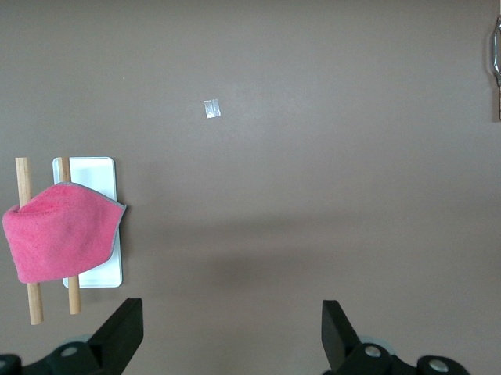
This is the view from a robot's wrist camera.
To get my fingers lined up with the cloth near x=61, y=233, which way and how far do I move sideways?
26.0 centimeters left
Would the hand remain short of the cloth following a 40 centimeters forward move along its axis? (Y/N)
N
